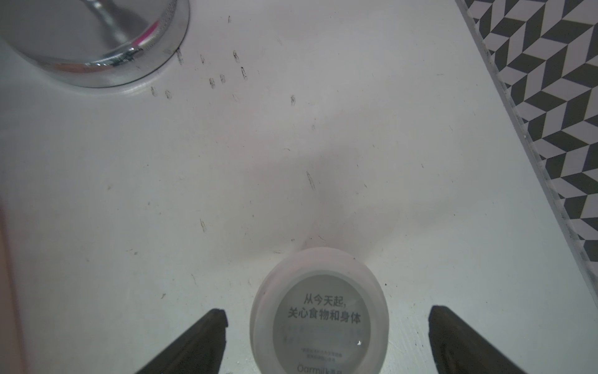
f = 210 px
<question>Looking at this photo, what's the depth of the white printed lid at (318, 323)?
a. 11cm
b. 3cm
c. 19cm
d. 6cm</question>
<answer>a.</answer>
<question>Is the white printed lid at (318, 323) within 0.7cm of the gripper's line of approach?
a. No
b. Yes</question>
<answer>a.</answer>
